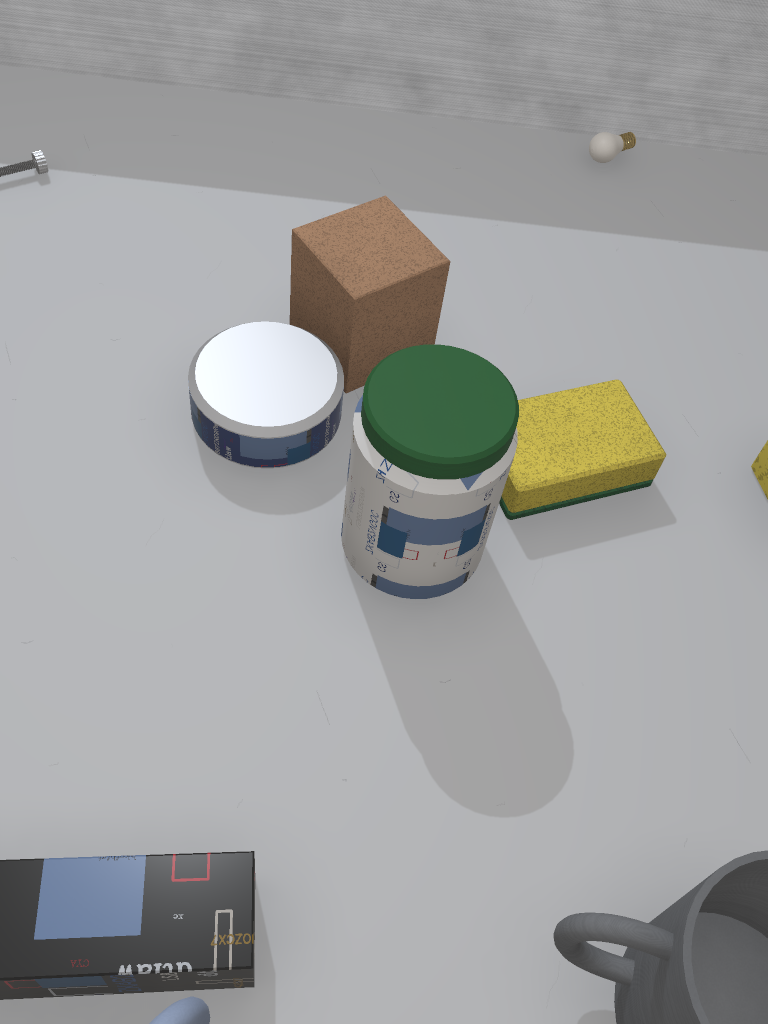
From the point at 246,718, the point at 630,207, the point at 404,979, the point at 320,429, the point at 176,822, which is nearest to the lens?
the point at 404,979

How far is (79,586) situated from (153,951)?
0.192m

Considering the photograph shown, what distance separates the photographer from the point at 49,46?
40.72 inches

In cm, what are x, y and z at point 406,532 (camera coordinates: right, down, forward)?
(1.0, 0.9, 46.4)

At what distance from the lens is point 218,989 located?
406 mm

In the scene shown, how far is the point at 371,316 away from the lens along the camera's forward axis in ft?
1.809

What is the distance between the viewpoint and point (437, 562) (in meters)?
0.484

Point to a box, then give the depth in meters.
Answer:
(366, 285), 0.538 meters

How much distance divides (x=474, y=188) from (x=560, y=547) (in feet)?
0.991

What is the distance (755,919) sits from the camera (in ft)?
1.407

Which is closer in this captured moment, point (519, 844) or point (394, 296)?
point (519, 844)

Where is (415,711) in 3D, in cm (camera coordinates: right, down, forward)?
(1.5, 9.5, 48.3)

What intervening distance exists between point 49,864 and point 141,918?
0.042m

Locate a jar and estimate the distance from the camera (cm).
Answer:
(427, 469), 42.9 cm

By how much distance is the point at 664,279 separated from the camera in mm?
679

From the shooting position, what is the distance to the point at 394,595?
51.1 cm

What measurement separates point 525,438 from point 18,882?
0.326m

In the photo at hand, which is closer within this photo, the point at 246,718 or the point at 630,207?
the point at 246,718

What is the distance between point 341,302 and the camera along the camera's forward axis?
1.793ft
